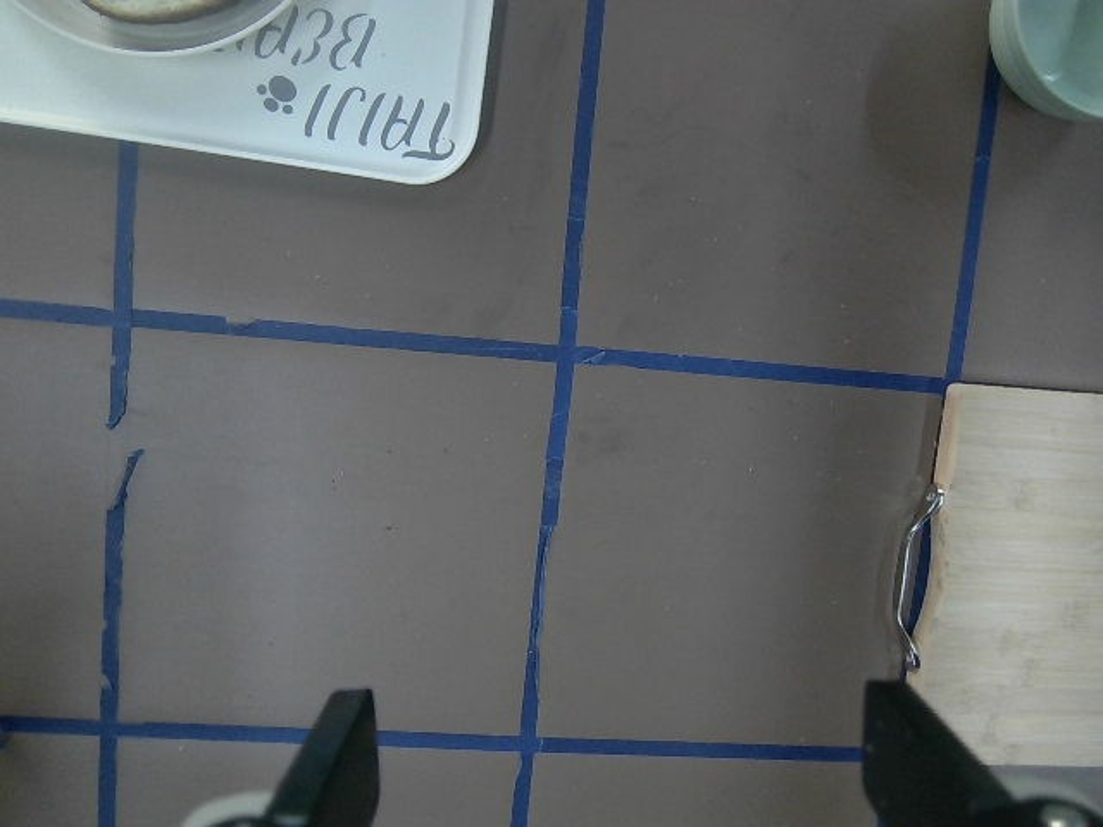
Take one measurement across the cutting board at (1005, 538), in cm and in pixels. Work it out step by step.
Actual size ~ 23.9 cm
Opposite edges: (1005, 388), (1005, 764)
Size in pixels = 764 - 388 = 376 px
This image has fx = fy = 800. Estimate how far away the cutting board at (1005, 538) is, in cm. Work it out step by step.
Depth = focal length * actual size / size in pixels = 800 * 23.9 / 376 = 50.9 cm
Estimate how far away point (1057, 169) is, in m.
0.474
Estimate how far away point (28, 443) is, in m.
0.436
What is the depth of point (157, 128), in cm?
42.5
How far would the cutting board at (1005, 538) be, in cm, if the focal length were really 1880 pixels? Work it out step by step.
Depth = focal length * actual size / size in pixels = 1880 * 23.9 / 376 = 119.5 cm
